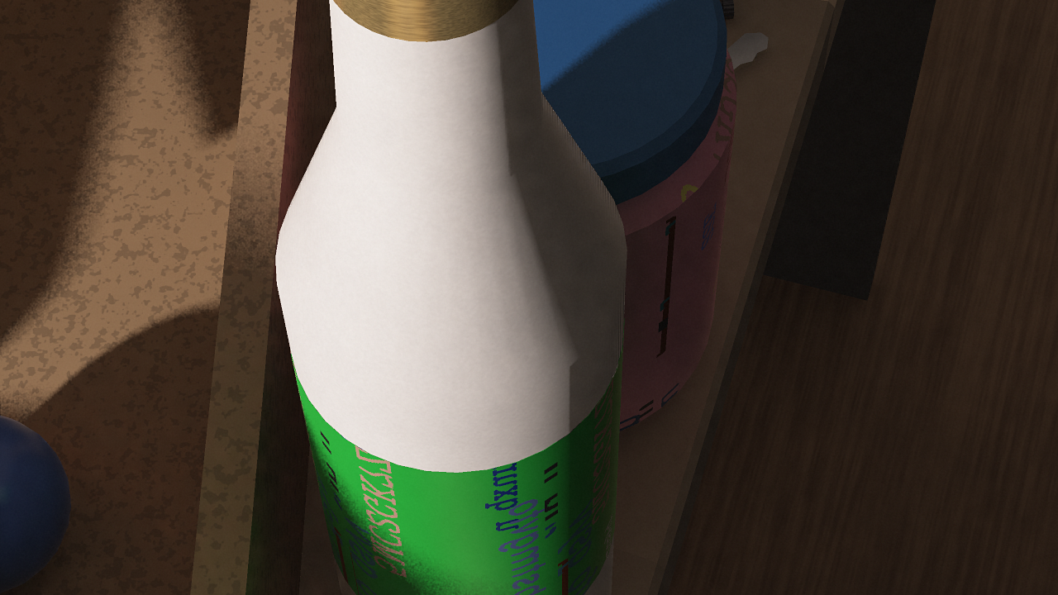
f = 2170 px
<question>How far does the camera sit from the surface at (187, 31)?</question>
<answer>57.0 cm</answer>
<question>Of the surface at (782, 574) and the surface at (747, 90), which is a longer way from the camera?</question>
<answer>the surface at (782, 574)</answer>
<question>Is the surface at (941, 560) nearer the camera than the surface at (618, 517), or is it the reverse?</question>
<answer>the surface at (618, 517)</answer>
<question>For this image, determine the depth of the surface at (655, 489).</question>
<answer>50.0 cm</answer>
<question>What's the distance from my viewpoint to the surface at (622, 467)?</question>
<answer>50.4 cm</answer>
